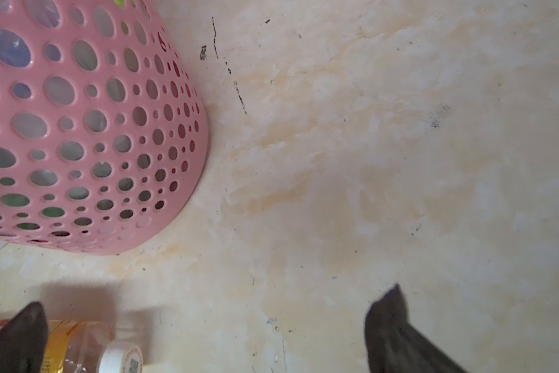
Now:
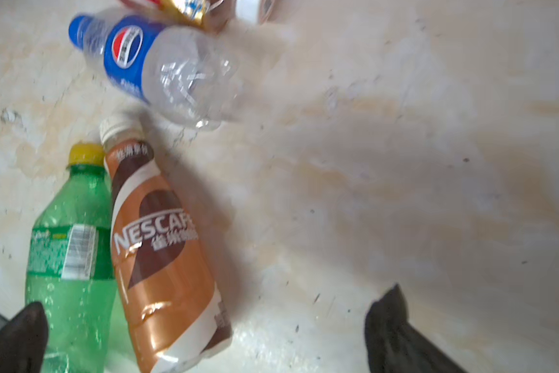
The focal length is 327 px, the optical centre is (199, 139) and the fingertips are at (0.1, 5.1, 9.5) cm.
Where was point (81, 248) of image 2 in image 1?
out of view
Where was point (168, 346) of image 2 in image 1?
out of view
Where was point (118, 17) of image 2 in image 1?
out of view
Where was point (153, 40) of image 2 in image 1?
out of view
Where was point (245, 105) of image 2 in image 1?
out of view
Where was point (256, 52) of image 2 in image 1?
out of view
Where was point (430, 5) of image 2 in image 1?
[272, 302]
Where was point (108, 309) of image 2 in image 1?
out of view
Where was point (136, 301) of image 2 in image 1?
out of view
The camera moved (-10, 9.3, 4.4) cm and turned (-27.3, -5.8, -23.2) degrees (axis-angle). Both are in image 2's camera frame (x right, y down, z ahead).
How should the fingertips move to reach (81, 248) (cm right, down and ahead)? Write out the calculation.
In image 1: out of view, so can't triangulate
Depth: about 21.1 cm
Right of the camera: about -7.7 cm
Down from the camera: about 6.6 cm
From the fingertips = (right, down, depth) - fingertips = (-7.7, 6.6, 21.1) - (0.1, 5.1, 9.5) = (-7.8, 1.5, 11.6) cm
If I closed now, would that point be between the fingertips? no
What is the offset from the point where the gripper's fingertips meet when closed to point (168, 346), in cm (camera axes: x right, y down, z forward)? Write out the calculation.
In image 1: out of view, so can't triangulate
Depth: about 16.7 cm
Right of the camera: about -1.6 cm
Down from the camera: about 9.9 cm
From the fingertips = (right, down, depth) - fingertips = (-1.6, 9.9, 16.7) - (0.1, 5.1, 9.5) = (-1.7, 4.8, 7.2) cm
If I closed now, would that point be between the fingertips? no
